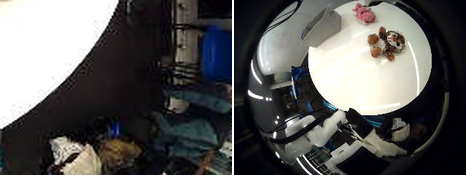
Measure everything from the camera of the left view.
Prompt: Say the depth of pixel x=45, y=124.
Response: Depth: 97.6 cm.

Prompt: Give me the depth of pixel x=98, y=1.
Response: 26.9 cm, roughly.

Prompt: How far does pixel x=93, y=109 lie from the point of view of this shot?
Response: Roughly 127.7 cm from the viewpoint.

Prompt: Depth to pixel x=158, y=54, please.
Response: I'd say 182.8 cm.

Prompt: What is the range offset of pixel x=98, y=170 behind pixel x=56, y=163?
Response: I'd say 19.7 cm.

Prompt: how far away is pixel x=139, y=105 from the camera in this shot
Response: It's about 179.6 cm away.

